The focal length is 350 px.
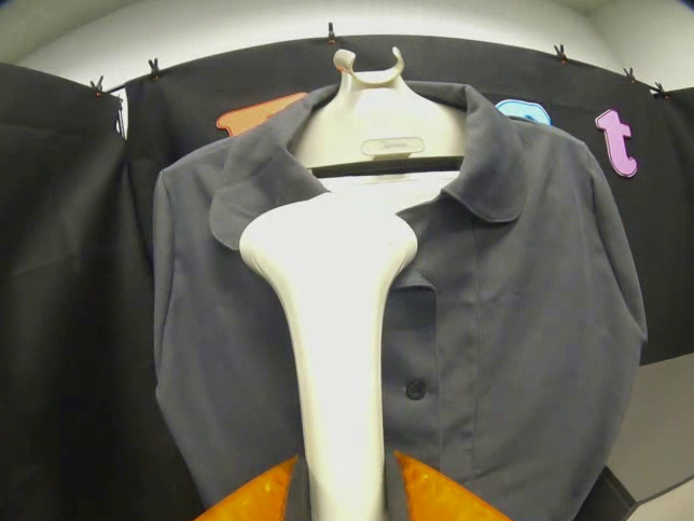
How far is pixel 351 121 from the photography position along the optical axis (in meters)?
0.272

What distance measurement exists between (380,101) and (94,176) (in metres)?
0.845

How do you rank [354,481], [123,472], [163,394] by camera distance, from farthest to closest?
[123,472] > [163,394] > [354,481]

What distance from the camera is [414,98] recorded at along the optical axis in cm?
28.3

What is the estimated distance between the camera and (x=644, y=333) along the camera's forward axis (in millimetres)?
233

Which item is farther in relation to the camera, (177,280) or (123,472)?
(123,472)

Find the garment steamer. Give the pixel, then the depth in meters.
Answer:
[336, 365], 0.124 meters

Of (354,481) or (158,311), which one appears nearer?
(354,481)

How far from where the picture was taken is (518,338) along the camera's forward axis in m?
0.248

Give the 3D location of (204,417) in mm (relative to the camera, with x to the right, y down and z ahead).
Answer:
(-113, 137, 234)

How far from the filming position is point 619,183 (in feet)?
3.175

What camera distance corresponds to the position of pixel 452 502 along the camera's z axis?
3.15 inches

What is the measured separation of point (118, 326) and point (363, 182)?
792mm

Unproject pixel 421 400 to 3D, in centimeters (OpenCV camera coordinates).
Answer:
(5.7, 11.8, 23.8)

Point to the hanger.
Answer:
[379, 134]

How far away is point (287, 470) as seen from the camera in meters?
0.109

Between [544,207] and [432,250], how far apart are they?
111mm

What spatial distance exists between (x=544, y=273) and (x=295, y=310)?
21.5 cm

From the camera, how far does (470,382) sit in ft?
0.796
